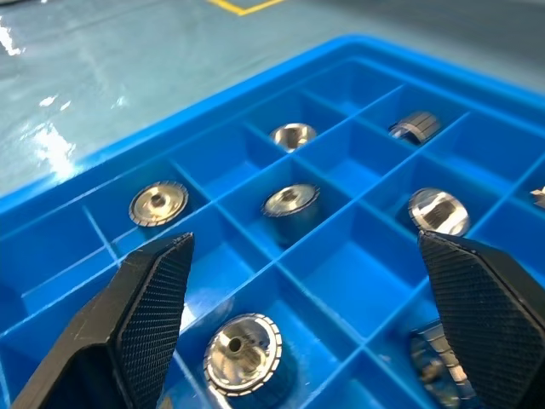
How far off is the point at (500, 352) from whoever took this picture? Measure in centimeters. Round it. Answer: The point at (500, 352) sits about 7 centimeters away.
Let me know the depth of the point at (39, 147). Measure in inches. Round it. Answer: Around 12 inches.
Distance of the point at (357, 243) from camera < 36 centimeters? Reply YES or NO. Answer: YES
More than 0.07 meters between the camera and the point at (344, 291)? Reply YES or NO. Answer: YES
